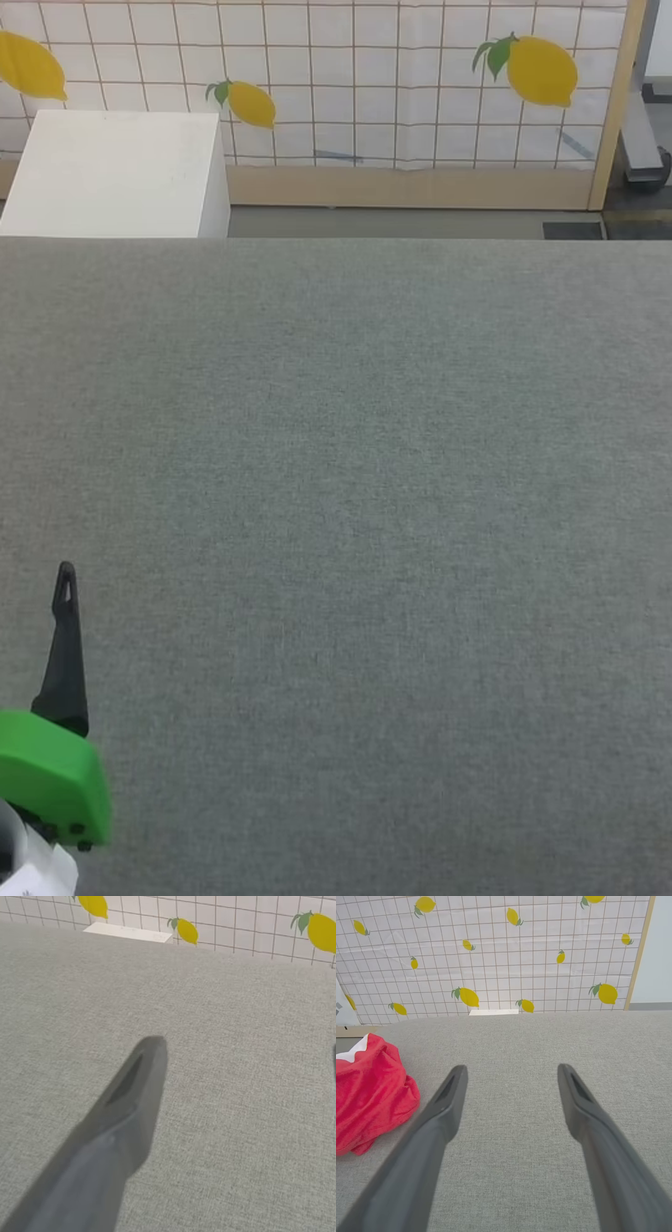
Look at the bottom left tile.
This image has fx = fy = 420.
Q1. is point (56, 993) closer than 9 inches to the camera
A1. no

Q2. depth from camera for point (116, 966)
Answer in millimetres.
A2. 467 millimetres

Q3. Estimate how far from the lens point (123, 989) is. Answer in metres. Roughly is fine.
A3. 0.42 metres

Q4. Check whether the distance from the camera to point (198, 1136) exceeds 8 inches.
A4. yes

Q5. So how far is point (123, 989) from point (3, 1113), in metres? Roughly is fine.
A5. 0.16 metres

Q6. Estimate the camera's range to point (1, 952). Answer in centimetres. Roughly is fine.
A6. 50 centimetres

